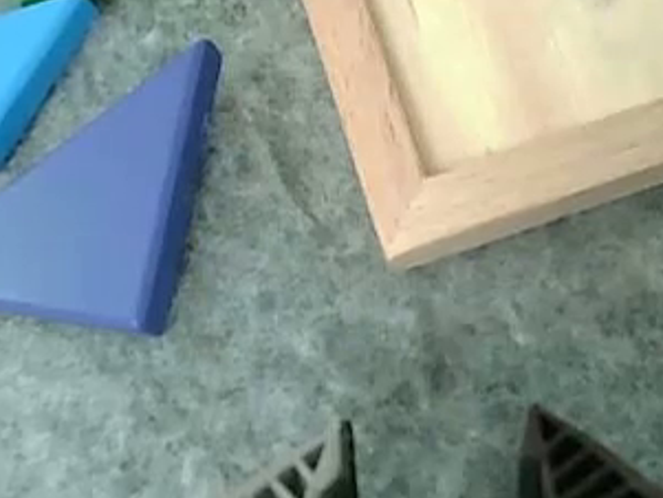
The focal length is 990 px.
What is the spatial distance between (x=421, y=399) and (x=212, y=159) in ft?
0.165

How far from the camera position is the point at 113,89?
0.167 metres

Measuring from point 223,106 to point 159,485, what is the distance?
0.194 ft

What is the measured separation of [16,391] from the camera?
16.0cm

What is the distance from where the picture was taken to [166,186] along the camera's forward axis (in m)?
0.154

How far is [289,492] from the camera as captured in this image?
0.365ft

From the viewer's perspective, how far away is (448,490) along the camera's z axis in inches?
5.47

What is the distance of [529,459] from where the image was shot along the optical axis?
116 millimetres

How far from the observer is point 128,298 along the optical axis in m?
0.151

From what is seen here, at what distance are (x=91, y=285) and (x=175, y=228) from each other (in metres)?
0.015

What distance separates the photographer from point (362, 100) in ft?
0.485

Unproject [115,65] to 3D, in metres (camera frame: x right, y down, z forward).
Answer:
(-0.034, -0.029, 0.168)

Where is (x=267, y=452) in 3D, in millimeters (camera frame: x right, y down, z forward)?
(-9, 30, 147)

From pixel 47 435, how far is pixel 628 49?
10.5 cm
